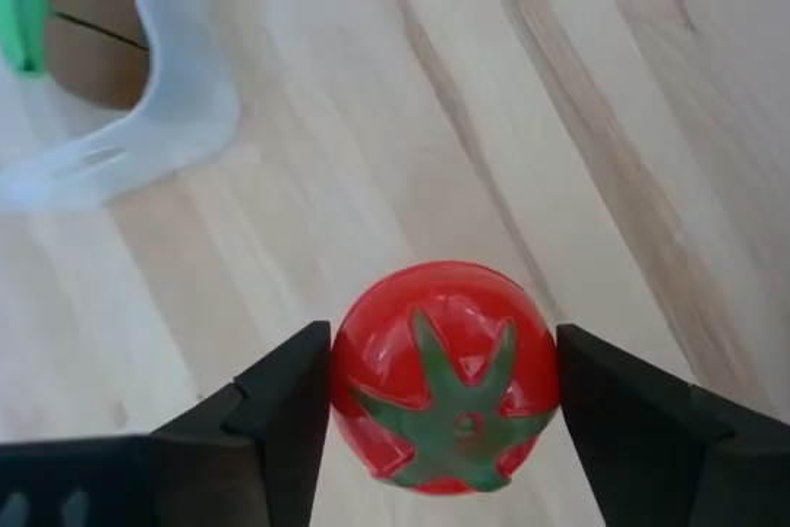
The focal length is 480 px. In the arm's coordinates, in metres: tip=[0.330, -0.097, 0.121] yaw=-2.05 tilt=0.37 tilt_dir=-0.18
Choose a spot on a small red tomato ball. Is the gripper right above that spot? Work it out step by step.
Small red tomato ball: at (444, 375)
Going straight down, the gripper lands at: (454, 351)
Error right in the picture ≈ -0.001 m
Error up in the picture ≈ -0.002 m
Picture right, in the arm's axes = (cos(yaw), sin(yaw)) = (cos(-2.05), sin(-2.05)) = (-0.461, -0.887)
Picture up, in the arm's axes = (-sin(yaw), cos(yaw)) = (0.887, -0.461)
Move = error right * picture right + error up * picture up = -0.001 * (-0.461, -0.887) + (-0.002) * (0.887, -0.461) = (-0.001, 0.002) m
Target = tip + move = (0.330, -0.097) + (-0.001, 0.002) = (0.329, -0.095) m
Distance to move = sqrt((-0.001)^2 + 0.002^2) = 0.002 m
Lined up (within 0.02 m)? 0.002 < 0.02, so yes
